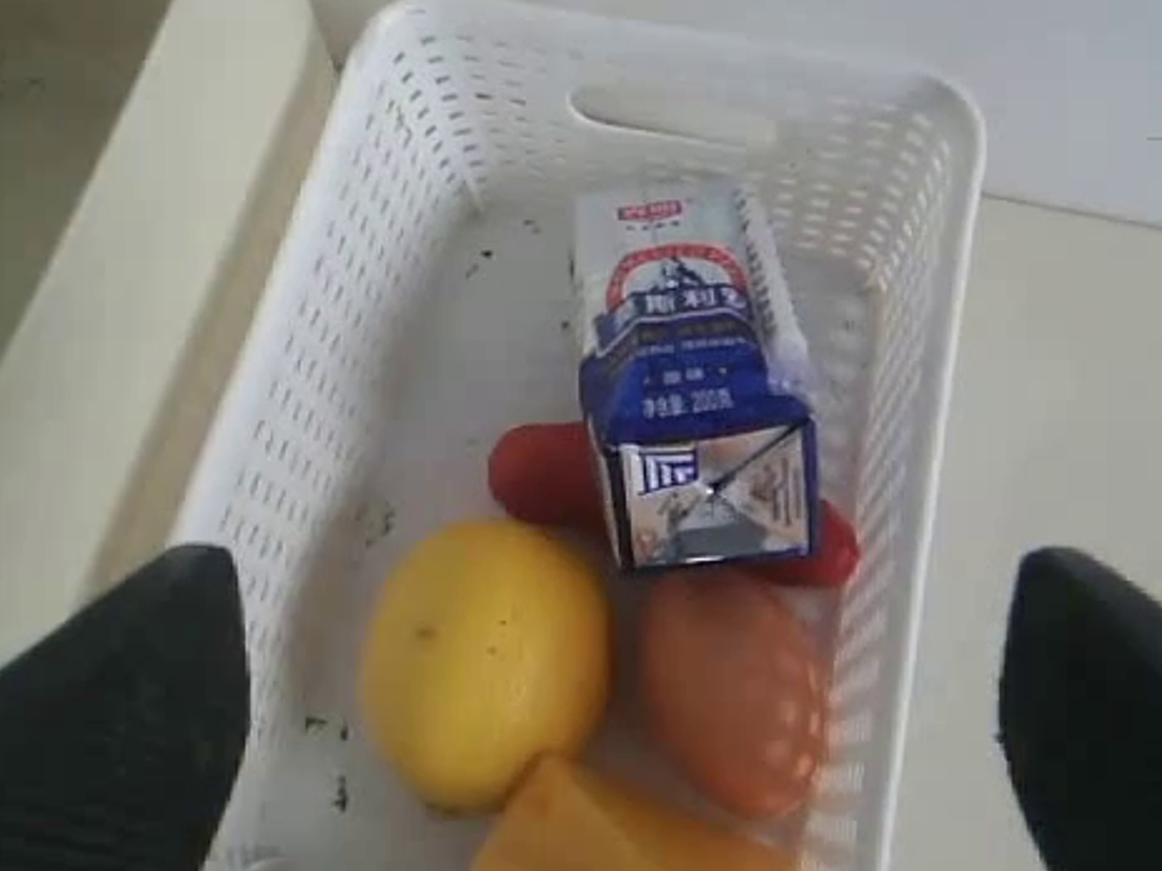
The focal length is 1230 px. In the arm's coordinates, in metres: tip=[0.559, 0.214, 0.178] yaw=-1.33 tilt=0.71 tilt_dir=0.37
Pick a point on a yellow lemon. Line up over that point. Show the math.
Yellow lemon: at (484, 664)
Spot straight below the gripper: (692, 690)
Offset right in the image ≈ -0.043 m
Offset up in the image ≈ 0.004 m
Image right, in the arm's axes = (cos(yaw), sin(yaw)) = (cos(-1.33), sin(-1.33)) = (0.238, -0.971)
Image up, in the arm's axes = (-sin(yaw), cos(yaw)) = (0.971, 0.238)
Move = offset right · image right + offset up · image up = -0.043 · (0.238, -0.971) + 0.004 · (0.971, 0.238) = (-0.006, 0.043) m
Goal = tip + move = (0.559, 0.214) + (-0.006, 0.043) = (0.553, 0.257) m
Distance to move = √((-0.006)² + 0.043²) = 0.043 m
Already lined up (within 0.02 m)? 0.043 ≥ 0.02, so no
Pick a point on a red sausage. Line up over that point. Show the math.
Red sausage: at (539, 466)
Spot straight below the gripper: (692, 690)
Offset right in the image ≈ -0.038 m
Offset up in the image ≈ 0.052 m
Image right, in the arm's axes = (cos(yaw), sin(yaw)) = (cos(-1.33), sin(-1.33)) = (0.238, -0.971)
Image up, in the arm's axes = (-sin(yaw), cos(yaw)) = (0.971, 0.238)
Move = offset right · image right + offset up · image up = -0.038 · (0.238, -0.971) + 0.052 · (0.971, 0.238) = (0.041, 0.049) m
Goal = tip + move = (0.559, 0.214) + (0.041, 0.049) = (0.600, 0.263) m
Distance to move = √(0.041² + 0.049²) = 0.064 m
Already lined up (within 0.02 m)? 0.064 ≥ 0.02, so no
